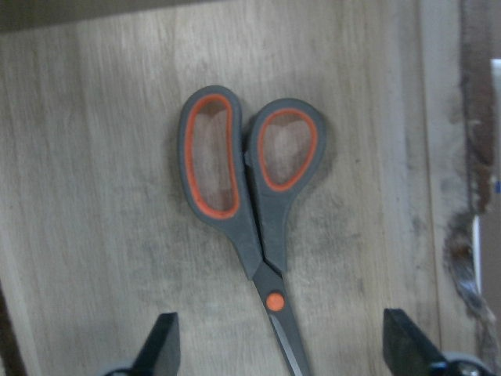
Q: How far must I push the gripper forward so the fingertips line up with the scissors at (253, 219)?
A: 4.0 cm
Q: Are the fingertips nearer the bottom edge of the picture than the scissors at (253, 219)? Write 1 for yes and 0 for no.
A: 1
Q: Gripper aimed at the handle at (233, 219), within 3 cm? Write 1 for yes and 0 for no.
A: 0
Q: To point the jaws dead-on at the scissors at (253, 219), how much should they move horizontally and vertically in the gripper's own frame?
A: left 1.2 cm and up 3.7 cm
